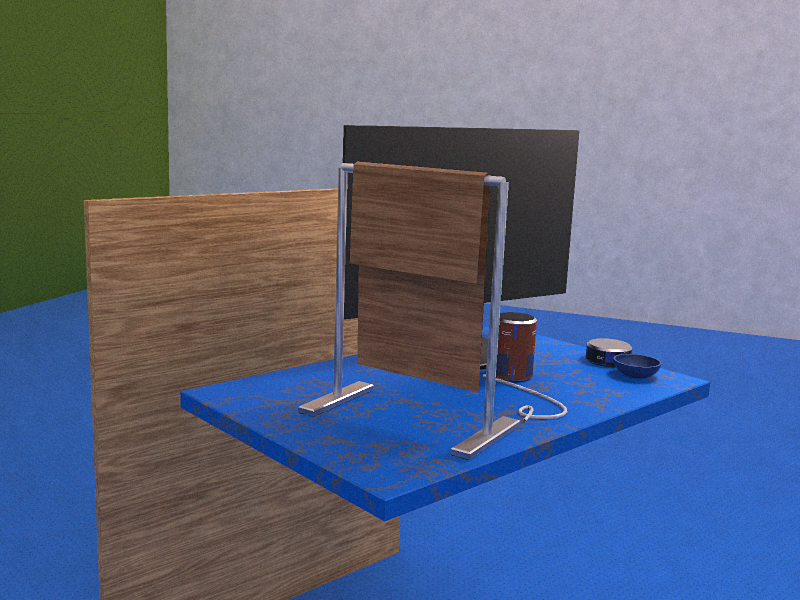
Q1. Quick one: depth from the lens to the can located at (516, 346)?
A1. 1.51 meters

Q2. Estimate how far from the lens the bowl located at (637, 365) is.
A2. 1.62 meters

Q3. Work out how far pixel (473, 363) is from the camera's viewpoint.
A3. 1.26 meters

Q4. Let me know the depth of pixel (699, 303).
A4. 4.84 meters

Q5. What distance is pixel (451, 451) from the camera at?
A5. 1.20 meters

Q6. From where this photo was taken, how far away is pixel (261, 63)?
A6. 5.46 meters

